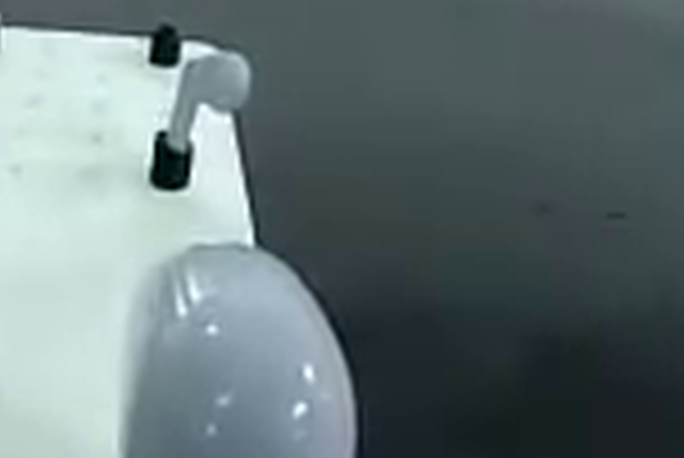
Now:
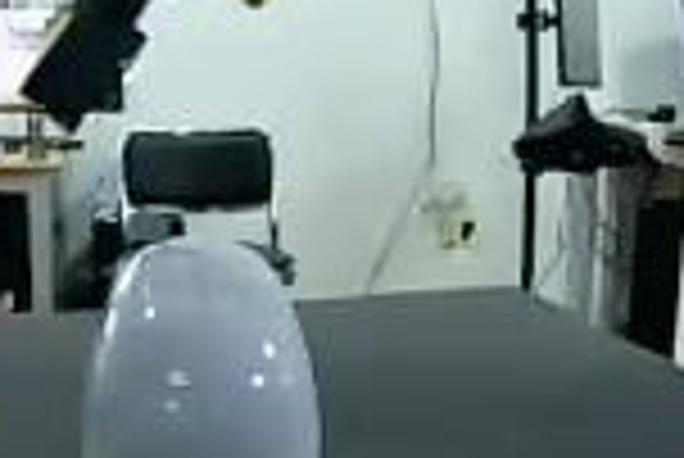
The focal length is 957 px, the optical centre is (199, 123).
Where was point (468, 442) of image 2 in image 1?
[569, 47]
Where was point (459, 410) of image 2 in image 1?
[558, 18]
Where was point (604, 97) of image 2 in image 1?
out of view
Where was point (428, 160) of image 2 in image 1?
out of view
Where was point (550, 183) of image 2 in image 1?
out of view
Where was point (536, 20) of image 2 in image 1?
out of view
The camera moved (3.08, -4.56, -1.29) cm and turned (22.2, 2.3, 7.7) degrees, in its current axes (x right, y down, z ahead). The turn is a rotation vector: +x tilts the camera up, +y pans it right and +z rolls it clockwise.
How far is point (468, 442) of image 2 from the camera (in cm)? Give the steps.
Match in image 1: (569, 47)
Lens distortion: too large to triangulate
Depth by eye ≈ 41.7 cm
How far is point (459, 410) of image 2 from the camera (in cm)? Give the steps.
Match in image 1: (558, 18)
Lens distortion: too large to triangulate
Depth by eye ≈ 46.0 cm
